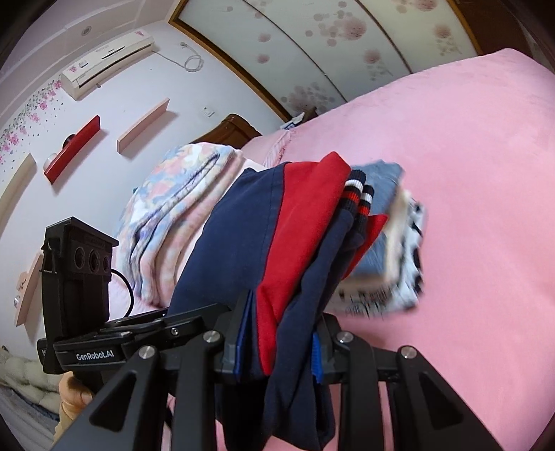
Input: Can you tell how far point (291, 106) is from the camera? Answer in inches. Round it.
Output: 77 inches
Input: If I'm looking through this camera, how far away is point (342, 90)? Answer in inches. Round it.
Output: 61 inches
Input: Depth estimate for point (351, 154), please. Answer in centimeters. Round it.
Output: 72 centimeters
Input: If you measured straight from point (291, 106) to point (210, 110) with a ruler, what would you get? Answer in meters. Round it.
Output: 0.84 meters
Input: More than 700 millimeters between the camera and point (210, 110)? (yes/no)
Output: yes
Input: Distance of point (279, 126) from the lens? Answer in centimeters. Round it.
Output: 202 centimeters
